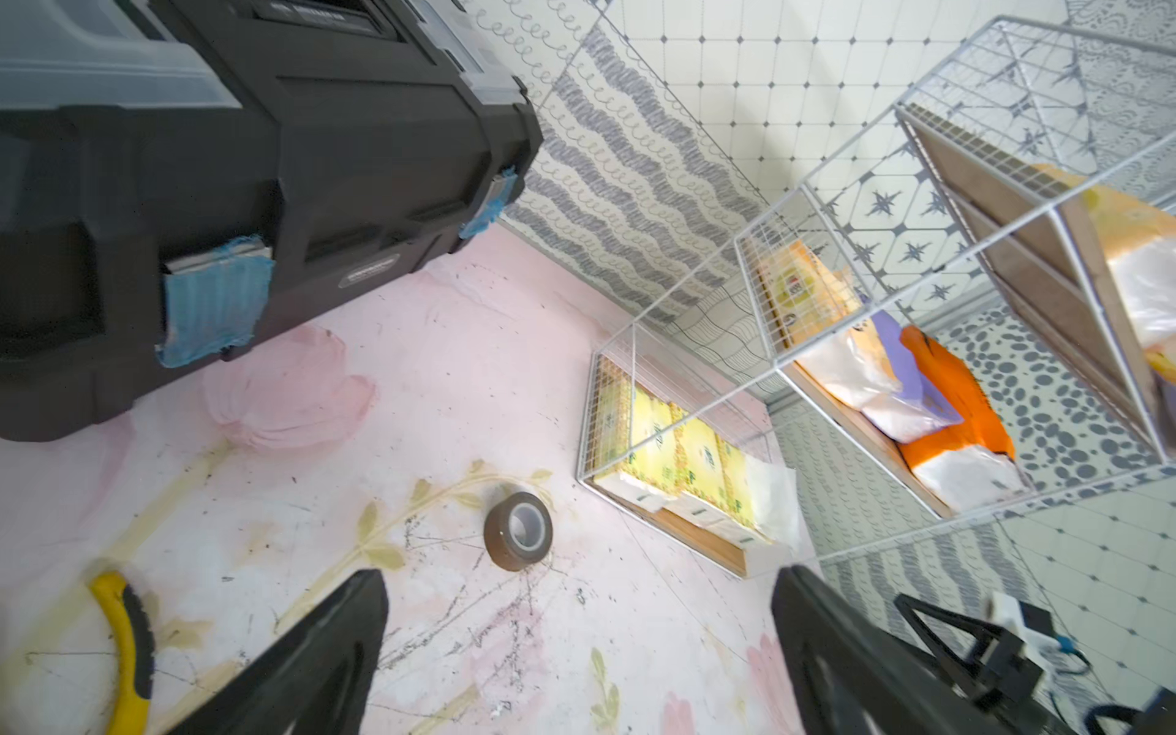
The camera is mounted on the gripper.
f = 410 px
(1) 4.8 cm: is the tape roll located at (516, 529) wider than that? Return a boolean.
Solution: true
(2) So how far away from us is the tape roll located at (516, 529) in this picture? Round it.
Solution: ~35 cm
